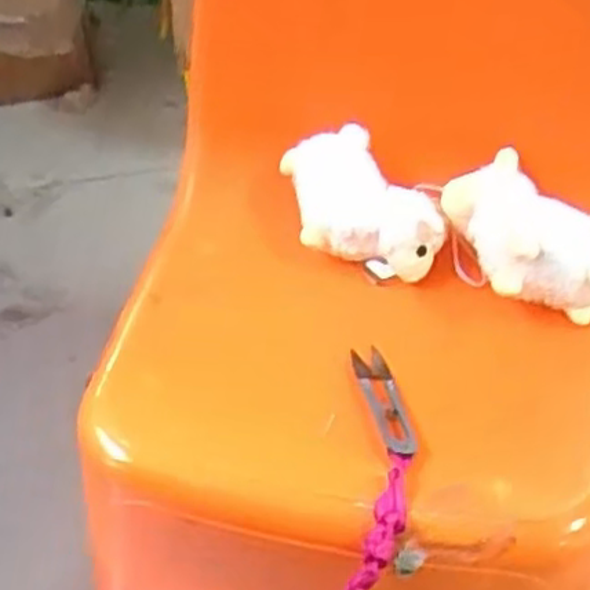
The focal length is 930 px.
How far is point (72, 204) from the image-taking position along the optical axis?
1180 millimetres

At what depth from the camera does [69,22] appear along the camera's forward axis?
1.18 metres

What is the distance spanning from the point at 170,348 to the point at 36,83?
724 mm

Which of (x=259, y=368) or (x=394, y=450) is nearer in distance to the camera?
(x=394, y=450)

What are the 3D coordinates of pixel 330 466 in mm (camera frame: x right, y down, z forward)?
(20, 98, 530)

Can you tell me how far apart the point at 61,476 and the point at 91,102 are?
578 mm

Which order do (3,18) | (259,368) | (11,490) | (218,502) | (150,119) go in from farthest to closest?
1. (150,119)
2. (3,18)
3. (11,490)
4. (259,368)
5. (218,502)

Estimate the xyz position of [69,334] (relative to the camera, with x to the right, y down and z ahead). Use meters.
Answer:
(-0.239, 0.042, 0.992)

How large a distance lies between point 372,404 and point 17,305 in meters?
0.60

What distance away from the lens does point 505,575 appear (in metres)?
0.50

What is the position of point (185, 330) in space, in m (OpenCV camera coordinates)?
(-0.070, 0.023, 0.597)

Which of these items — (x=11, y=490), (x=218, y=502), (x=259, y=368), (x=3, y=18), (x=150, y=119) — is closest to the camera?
(x=218, y=502)

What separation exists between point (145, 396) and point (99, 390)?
3.2 cm

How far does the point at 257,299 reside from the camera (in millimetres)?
626

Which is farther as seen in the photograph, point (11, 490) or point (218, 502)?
point (11, 490)

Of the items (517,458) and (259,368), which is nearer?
(517,458)

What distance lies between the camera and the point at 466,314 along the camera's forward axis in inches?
24.64

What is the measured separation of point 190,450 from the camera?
542 millimetres

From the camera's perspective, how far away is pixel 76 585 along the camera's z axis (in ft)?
2.76

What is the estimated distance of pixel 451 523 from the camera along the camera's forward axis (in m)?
0.50

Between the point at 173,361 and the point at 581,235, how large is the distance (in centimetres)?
26.9

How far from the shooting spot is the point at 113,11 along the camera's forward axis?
1.38m

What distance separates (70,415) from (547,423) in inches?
21.26
